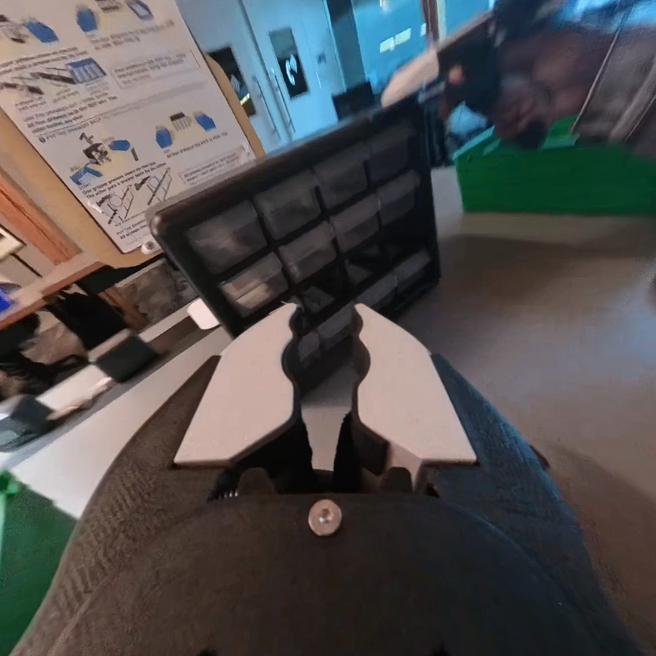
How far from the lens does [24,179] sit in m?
0.370

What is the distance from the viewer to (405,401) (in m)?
0.077

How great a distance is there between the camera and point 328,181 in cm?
24.4

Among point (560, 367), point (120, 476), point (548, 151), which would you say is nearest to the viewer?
point (120, 476)

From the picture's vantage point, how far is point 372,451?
2.79 inches

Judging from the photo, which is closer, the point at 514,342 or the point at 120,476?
the point at 120,476

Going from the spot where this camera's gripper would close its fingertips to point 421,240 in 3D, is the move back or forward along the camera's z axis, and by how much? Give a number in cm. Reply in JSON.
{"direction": "forward", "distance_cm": 19.6}

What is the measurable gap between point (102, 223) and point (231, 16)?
17.211ft

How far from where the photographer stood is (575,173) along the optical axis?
1.186ft

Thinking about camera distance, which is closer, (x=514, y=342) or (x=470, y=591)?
(x=470, y=591)

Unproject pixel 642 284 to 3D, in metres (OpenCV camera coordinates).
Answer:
(0.309, -0.042, 0.270)

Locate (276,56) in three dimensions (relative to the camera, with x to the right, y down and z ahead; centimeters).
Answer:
(-77.5, -408.6, 414.8)

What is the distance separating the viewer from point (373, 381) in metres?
0.083

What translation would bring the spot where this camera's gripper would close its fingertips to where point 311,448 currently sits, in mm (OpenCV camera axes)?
(-15, 122, 114)

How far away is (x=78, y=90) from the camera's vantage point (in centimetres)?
38.1

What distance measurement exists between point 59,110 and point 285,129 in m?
5.122

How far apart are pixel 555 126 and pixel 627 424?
52.3 cm

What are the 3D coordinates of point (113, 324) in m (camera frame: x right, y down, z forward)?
(-1.408, -0.021, 1.807)

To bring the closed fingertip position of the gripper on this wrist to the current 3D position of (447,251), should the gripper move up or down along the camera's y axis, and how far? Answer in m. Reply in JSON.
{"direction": "up", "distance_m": 0.112}

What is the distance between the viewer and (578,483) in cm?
17.5

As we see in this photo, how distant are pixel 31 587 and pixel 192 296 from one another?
2.491m

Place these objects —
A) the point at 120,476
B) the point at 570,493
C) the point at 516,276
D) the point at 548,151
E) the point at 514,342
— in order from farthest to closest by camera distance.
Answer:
the point at 548,151 > the point at 516,276 > the point at 514,342 > the point at 570,493 > the point at 120,476

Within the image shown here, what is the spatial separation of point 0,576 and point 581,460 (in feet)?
1.182

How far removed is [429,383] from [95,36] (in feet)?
2.056

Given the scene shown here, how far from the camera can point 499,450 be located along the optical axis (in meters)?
0.064

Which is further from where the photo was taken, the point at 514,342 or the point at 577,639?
the point at 514,342

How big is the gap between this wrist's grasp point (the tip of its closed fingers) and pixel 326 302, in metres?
0.152
